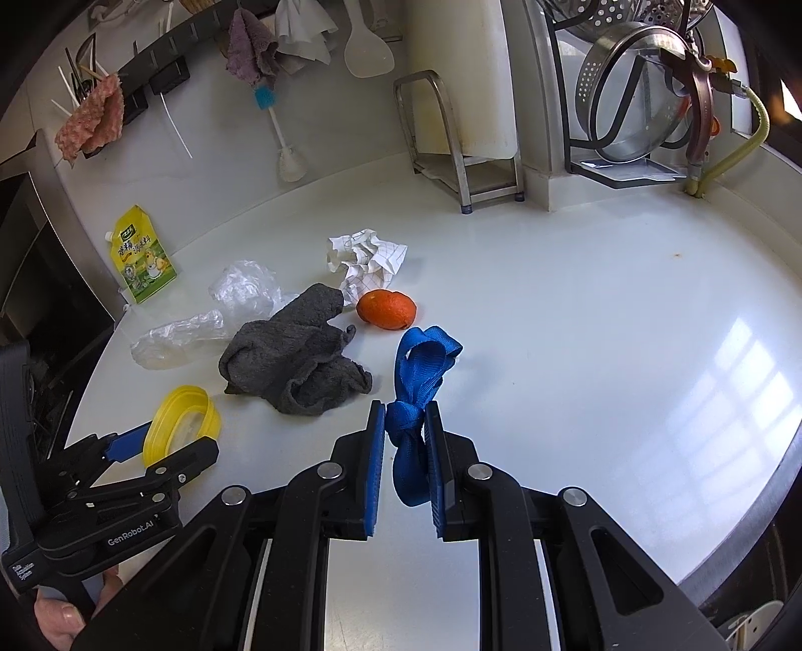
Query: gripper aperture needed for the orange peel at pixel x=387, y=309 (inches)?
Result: It's about 1.0 inches across.
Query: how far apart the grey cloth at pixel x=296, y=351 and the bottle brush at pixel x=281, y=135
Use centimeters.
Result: It comes to 40.8 centimeters.
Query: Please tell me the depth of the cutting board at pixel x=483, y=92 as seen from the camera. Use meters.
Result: That's 0.182 meters.
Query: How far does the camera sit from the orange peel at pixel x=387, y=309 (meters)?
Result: The depth is 0.207 meters.
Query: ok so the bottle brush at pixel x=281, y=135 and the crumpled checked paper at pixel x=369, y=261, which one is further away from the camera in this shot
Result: The bottle brush, by depth.
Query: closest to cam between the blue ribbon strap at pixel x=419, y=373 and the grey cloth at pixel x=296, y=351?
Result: It looks like the blue ribbon strap is nearer.
